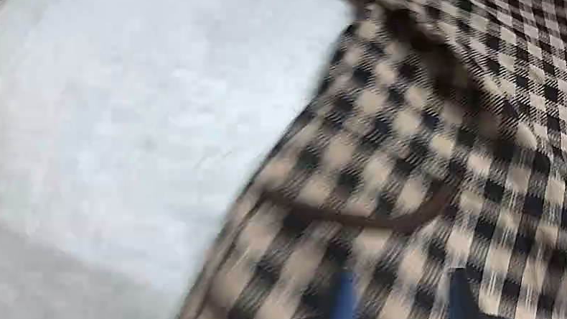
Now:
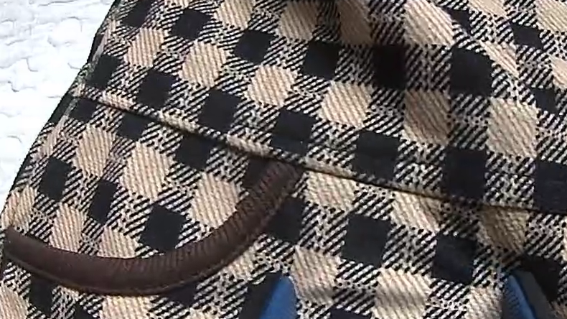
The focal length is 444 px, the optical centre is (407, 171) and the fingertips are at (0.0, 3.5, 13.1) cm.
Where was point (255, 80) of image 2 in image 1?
[433, 141]
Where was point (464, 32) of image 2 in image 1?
[539, 144]
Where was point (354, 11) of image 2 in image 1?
[491, 121]
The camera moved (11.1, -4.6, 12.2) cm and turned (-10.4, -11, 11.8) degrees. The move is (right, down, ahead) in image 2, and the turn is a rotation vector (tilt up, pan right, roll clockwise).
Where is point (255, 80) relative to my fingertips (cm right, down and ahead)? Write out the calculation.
Same point in image 1: (433, 141)
Lens distortion: small
Without the rotation = (433, 141) rotated by (10.4, 11, -11.8) degrees = (507, 42)
Parallax in x = 507 - 255 = 252 px
Pixels from centre = 507 - 407 = 100 px
Depth = (focal length · move right - pixels from centre · move ahead) / parallax = (444 · 11.1 - 100 · 12.2) / 252 = (4928.4 - 1220) / 252 = 3708.4 / 252 = 14.7 cm
Right of the camera ≈ -5.3 cm
Down from the camera ≈ -3.2 cm
From the fingertips = (right, down, depth) - fingertips = (-5.3, -3.2, 14.7) - (0.0, 3.5, 13.1) = (-5.3, -6.7, 1.6) cm
Is that point where the fingertips would close? no
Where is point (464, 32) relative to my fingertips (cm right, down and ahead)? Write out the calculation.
Same point in image 1: (539, 144)
Lens distortion: small
Without the rotation = (539, 144) rotated by (10.4, 11, -11.8) degrees = (627, 16)
Parallax in x = 627 - 464 = 163 px
Pixels from centre = 627 - 407 = 220 px
Depth = (focal length · move right - pixels from centre · move ahead) / parallax = (444 · 11.1 - 220 · 12.2) / 163 = (4928.4 - 2684) / 163 = 2244.4 / 163 = 13.8 cm
Right of the camera ≈ 1.9 cm
Down from the camera ≈ -4.5 cm
From the fingertips = (right, down, depth) - fingertips = (1.9, -4.5, 13.8) - (0.0, 3.5, 13.1) = (1.9, -8.0, 0.7) cm
Is that point where the fingertips would close? no
